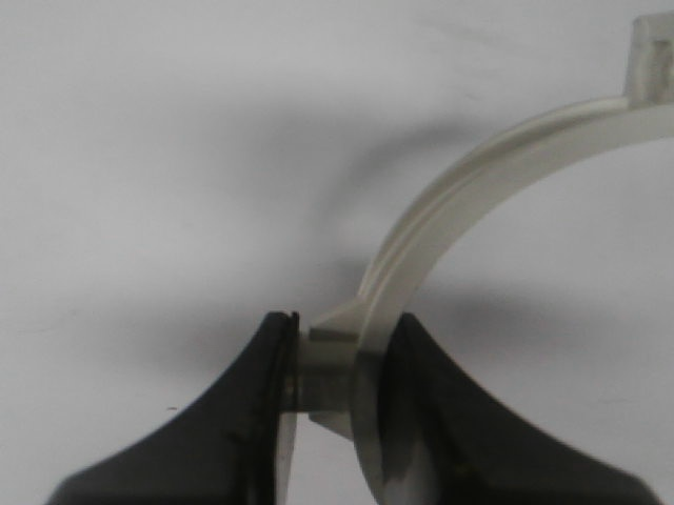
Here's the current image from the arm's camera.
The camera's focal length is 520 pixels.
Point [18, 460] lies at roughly 19.6 centimeters from the camera.
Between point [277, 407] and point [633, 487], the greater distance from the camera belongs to point [277, 407].
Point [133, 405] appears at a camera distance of 19.8 centimeters.
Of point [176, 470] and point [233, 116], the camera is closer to point [176, 470].
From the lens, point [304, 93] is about 19.3 centimeters away.
